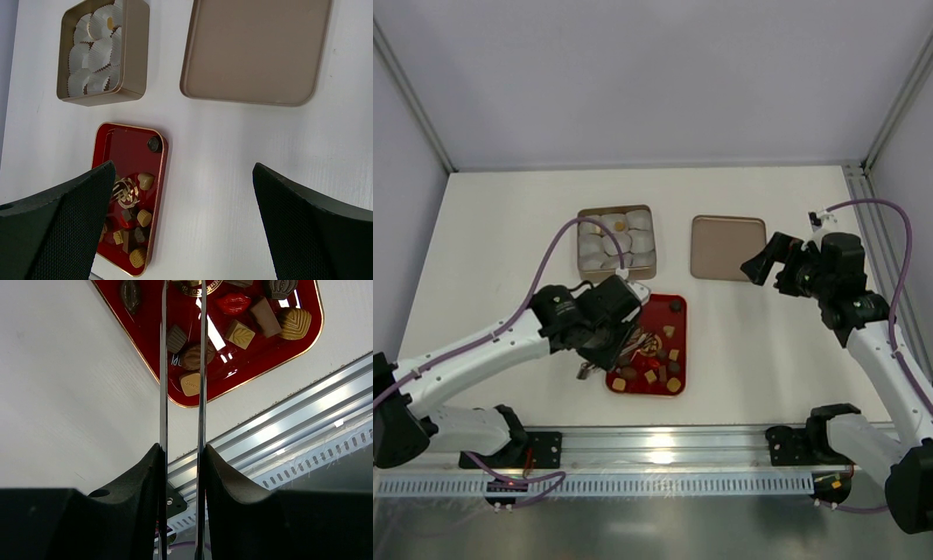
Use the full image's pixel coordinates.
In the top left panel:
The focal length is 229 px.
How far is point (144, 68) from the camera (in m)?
0.393
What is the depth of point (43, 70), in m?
0.597
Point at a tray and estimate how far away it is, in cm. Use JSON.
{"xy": [124, 145], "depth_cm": 41.7}
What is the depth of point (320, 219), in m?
0.074
